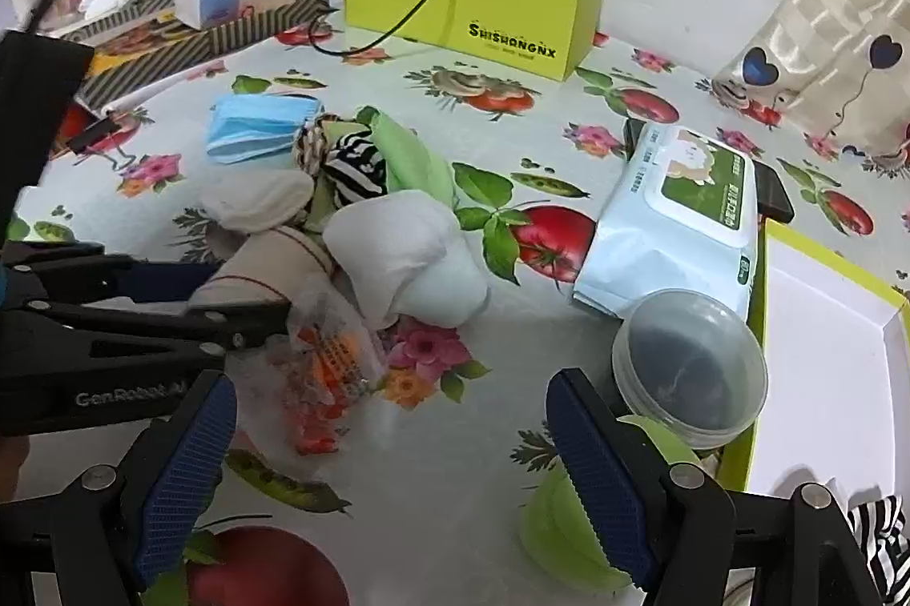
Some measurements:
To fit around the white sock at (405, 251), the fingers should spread 2.2 inches.
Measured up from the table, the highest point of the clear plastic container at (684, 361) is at 2.4 inches.
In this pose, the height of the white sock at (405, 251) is 2.1 inches.
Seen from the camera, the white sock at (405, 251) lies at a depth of 8.4 inches.
